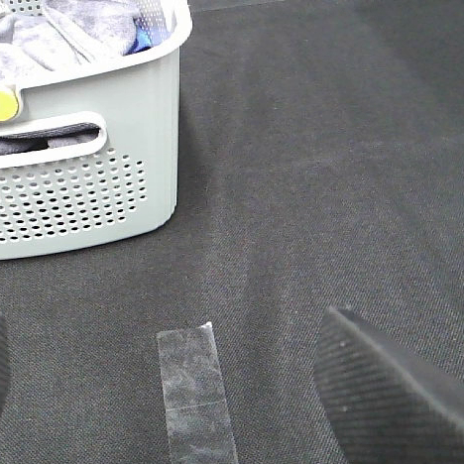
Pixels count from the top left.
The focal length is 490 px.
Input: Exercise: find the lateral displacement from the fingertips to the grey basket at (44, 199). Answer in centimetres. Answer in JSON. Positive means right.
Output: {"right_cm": -8.9}
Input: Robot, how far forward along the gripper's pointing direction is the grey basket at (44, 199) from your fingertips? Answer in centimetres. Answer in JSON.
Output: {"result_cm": 26.4}
